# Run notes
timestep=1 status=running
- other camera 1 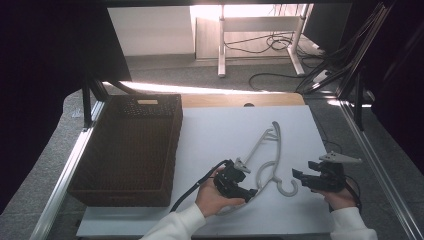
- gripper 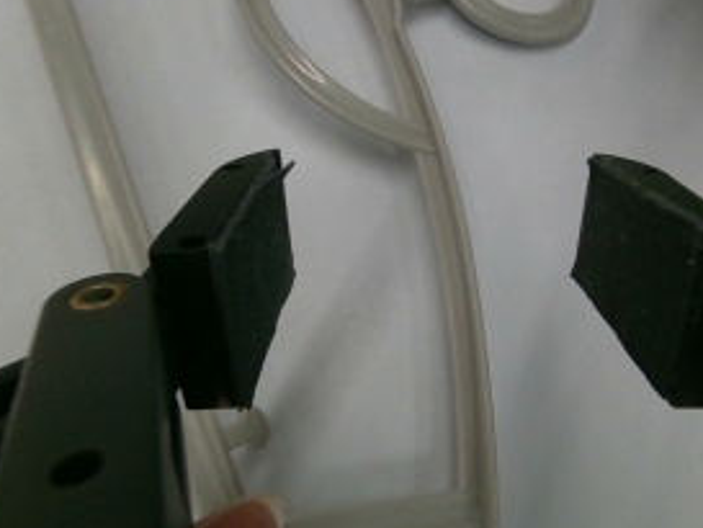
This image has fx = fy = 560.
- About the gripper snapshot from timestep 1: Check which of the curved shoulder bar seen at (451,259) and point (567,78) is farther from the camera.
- Point (567,78).
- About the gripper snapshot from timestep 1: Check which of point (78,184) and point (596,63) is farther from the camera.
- Point (596,63).
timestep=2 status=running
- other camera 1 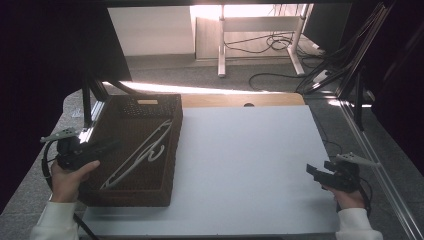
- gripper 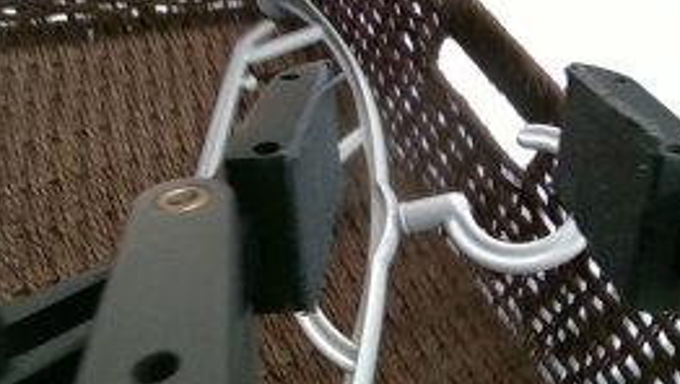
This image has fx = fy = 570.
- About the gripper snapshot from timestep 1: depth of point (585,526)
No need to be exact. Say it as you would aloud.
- One hundred forty-eight millimetres.
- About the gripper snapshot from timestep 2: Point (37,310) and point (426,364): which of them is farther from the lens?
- Point (426,364).
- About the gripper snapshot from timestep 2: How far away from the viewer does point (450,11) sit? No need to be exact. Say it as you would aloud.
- Two hundred seventy-eight millimetres.
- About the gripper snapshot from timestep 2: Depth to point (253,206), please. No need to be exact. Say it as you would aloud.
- Eighty-seven millimetres.
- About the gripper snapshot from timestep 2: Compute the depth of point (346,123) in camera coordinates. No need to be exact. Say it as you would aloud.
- Three hundred fifty-four millimetres.
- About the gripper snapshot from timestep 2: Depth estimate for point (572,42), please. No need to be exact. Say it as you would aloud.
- Four hundred eighty-two millimetres.
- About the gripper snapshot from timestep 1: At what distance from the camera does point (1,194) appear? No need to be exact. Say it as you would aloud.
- One hundred fifty-eight millimetres.
